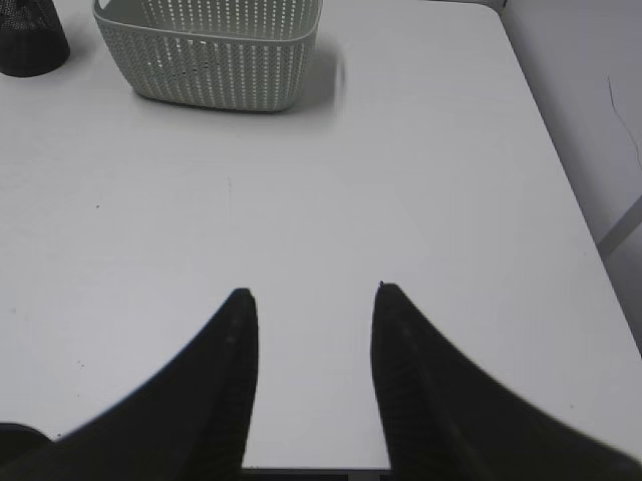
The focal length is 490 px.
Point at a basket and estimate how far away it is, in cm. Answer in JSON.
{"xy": [217, 54], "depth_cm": 44.0}
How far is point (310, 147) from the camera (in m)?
0.48
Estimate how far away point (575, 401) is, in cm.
34.0
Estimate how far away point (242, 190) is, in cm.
43.8
